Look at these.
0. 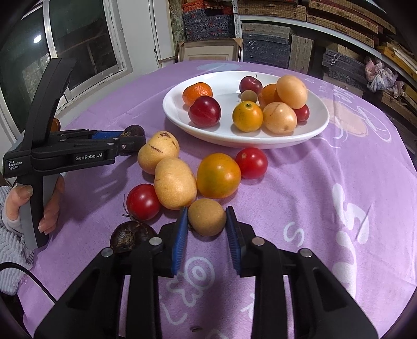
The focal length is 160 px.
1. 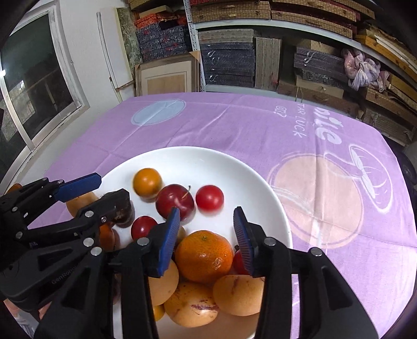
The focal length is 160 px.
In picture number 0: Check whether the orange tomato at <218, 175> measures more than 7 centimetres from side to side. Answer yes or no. no
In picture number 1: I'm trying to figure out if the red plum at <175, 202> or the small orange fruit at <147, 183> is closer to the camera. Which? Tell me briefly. Closer: the red plum
